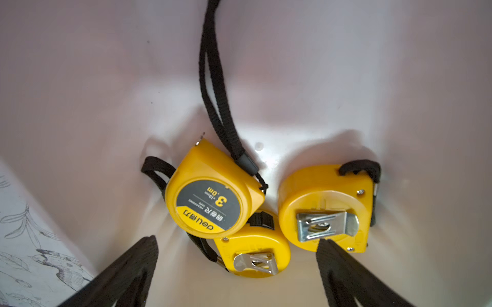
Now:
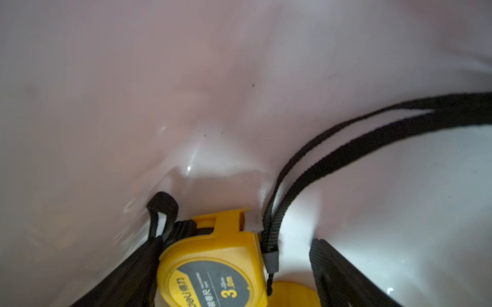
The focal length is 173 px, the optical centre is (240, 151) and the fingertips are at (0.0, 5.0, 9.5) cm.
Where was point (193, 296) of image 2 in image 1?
[204, 219]
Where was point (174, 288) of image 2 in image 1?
[188, 221]
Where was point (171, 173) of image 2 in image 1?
[150, 143]
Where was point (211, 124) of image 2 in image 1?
[148, 91]
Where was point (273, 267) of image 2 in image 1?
[251, 166]
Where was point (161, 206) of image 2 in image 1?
[153, 166]
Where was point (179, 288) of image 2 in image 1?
[191, 219]
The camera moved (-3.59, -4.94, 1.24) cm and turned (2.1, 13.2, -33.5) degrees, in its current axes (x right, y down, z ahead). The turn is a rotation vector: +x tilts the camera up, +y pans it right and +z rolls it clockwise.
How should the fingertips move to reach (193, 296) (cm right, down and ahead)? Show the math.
Match in image 1: (204, 219)
Lens distortion: small
With the camera's turn undone = (204, 219) rotated by (-2.1, -13.2, 33.5) degrees = (122, 186)
Parallax in y = 186 - 296 = -110 px
Pixels from centre = 186 - 151 = 35 px
Depth = (focal length × move down - pixels from centre × move ahead) / parallax = (173 × (-4.94) - 35 × 1.24) / (-110) = (-854.62 - 43.4) / (-110) = -898.02 / (-110) = 8.2 cm
Right of the camera ≈ -2.2 cm
Down from the camera ≈ 6.5 cm
Offset = (right, down, depth) - fingertips = (-2.2, 6.5, 8.2) - (0.0, 5.0, 9.5) = (-2.2, 1.5, -1.3) cm
Between the fingers? maybe
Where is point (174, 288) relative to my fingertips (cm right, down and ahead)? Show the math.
Match in image 1: (188, 221)
Lens distortion: small
With the camera's turn undone = (188, 221) rotated by (-2.1, -13.2, 33.5) degrees = (103, 179)
Parallax in y = 179 - 288 = -109 px
Pixels from centre = 179 - 151 = 28 px
Depth = (focal length × move down - pixels from centre × move ahead) / parallax = (173 × (-4.94) - 28 × 1.24) / (-109) = (-854.62 - 34.72) / (-109) = -889.34 / (-109) = 8.2 cm
Right of the camera ≈ -3.1 cm
Down from the camera ≈ 6.1 cm
Offset = (right, down, depth) - fingertips = (-3.1, 6.1, 8.2) - (0.0, 5.0, 9.5) = (-3.1, 1.1, -1.3) cm
Between the fingers? maybe
